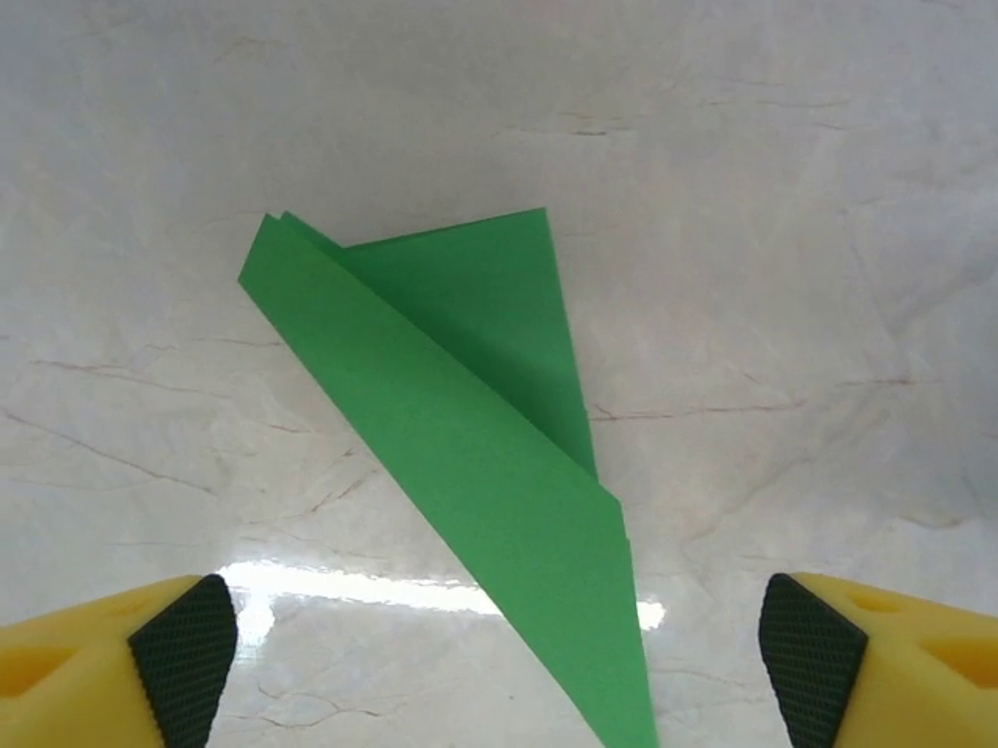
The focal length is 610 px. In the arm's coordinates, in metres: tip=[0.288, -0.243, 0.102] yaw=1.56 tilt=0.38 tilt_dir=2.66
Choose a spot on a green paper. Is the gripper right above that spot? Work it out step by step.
Green paper: at (521, 513)
Going straight down, the gripper lands at: (442, 471)
Offset right in the picture ≈ 0.021 m
Offset up in the picture ≈ -0.013 m
Picture right, in the arm's axes = (cos(yaw), sin(yaw)) = (cos(1.56), sin(1.56)) = (0.011, 1.000)
Picture up, in the arm's axes = (-sin(yaw), cos(yaw)) = (-1.000, 0.011)
Move = offset right * picture right + offset up * picture up = 0.021 * (0.011, 1.000) + (-0.013) * (-1.000, 0.011) = (0.013, 0.021) m
Target = tip + move = (0.288, -0.243) + (0.013, 0.021) = (0.301, -0.222) m
Length of the move = sqrt(0.013^2 + 0.021^2) = 0.025 m
Lined up (within 0.02 m)? 0.025 >= 0.02, so no
